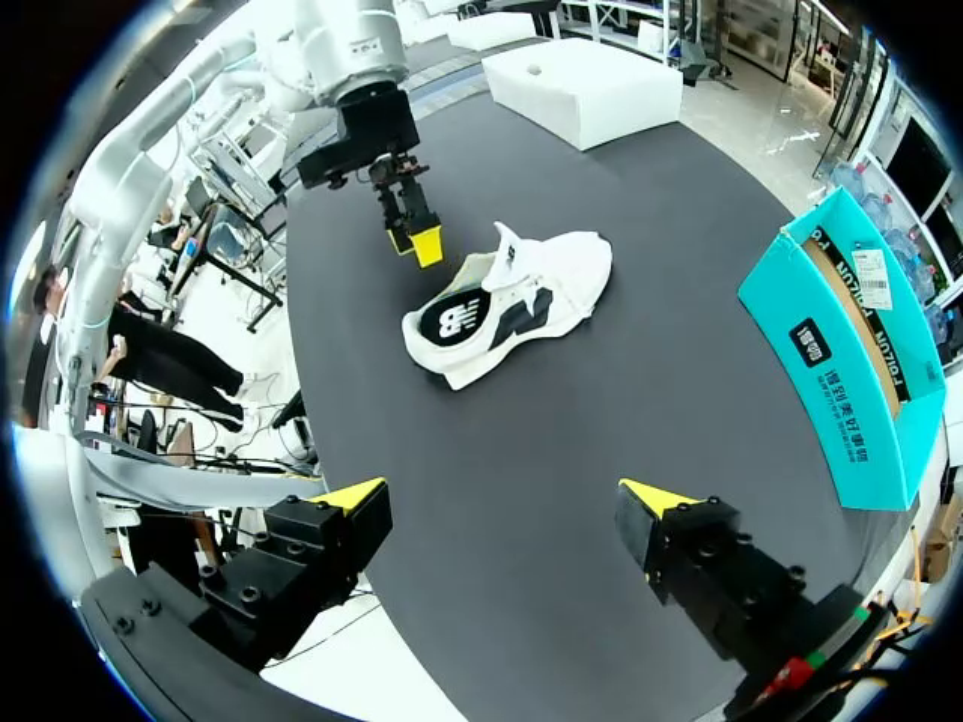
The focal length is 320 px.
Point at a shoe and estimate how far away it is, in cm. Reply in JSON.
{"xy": [512, 301], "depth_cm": 34.2}
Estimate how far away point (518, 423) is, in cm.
38.8
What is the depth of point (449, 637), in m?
0.322
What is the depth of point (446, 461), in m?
0.394
